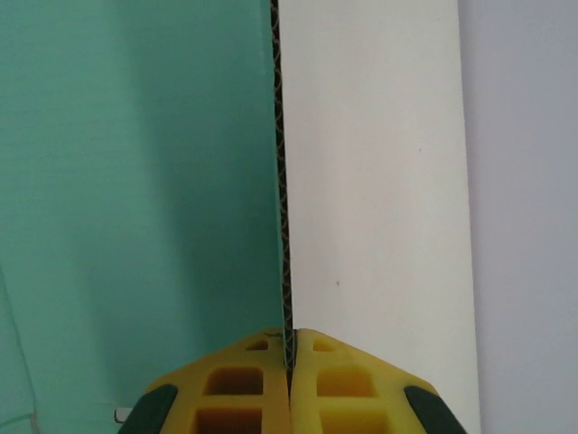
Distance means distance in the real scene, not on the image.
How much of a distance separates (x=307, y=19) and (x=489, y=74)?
260mm

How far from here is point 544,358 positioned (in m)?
0.440

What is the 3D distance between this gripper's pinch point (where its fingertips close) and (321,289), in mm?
158

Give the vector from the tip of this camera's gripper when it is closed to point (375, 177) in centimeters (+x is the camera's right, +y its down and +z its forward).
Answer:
(6.7, -6.7, 19.3)

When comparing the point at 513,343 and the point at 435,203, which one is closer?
the point at 435,203

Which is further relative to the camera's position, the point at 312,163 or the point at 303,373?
the point at 312,163

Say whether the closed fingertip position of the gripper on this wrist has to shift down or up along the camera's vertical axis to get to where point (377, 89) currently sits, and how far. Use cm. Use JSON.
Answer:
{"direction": "up", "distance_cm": 13.7}

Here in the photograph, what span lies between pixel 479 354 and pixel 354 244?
342 millimetres

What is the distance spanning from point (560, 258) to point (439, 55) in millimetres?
259

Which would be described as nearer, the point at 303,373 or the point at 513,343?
the point at 303,373

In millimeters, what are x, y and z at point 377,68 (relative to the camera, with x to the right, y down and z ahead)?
(69, -118, 280)

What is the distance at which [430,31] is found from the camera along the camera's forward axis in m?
0.335

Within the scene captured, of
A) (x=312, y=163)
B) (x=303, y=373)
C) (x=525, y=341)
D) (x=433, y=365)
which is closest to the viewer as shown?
(x=303, y=373)

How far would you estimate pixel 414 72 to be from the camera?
0.320 meters

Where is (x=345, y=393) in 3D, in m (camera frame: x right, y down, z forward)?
(0.011, 0.037, 0.074)

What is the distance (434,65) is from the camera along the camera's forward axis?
1.132ft

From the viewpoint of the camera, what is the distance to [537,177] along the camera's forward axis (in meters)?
0.378

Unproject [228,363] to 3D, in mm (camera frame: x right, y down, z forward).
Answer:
(-13, 30, 73)

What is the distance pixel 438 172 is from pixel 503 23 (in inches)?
6.59

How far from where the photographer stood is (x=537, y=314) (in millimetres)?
428

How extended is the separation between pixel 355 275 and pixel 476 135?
10.06 inches

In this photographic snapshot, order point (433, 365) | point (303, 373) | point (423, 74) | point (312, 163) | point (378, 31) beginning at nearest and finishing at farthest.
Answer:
point (303, 373), point (312, 163), point (378, 31), point (423, 74), point (433, 365)

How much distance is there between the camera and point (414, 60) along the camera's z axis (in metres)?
0.319

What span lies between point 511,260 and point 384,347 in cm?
23.1

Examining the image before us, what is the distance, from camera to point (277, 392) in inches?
2.45

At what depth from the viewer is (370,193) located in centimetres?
28.3

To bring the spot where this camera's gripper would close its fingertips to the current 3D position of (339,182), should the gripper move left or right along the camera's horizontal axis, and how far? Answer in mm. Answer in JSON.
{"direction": "right", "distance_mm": 34}
